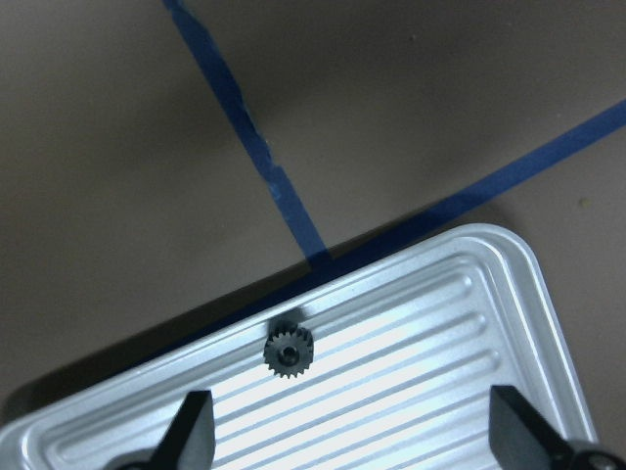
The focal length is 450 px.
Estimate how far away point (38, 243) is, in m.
0.195
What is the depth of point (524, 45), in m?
0.185
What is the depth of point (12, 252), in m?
0.195
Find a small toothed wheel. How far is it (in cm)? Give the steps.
Position in the image: (288, 352)
Edges: (289, 325), (289, 377)
Span in the image = 377 - 325 = 52 px
Physical span ≈ 2.2 cm
Distance from the camera = focal length · physical span / span in the image = 450 · 2.2 / 52 = 19.0 cm
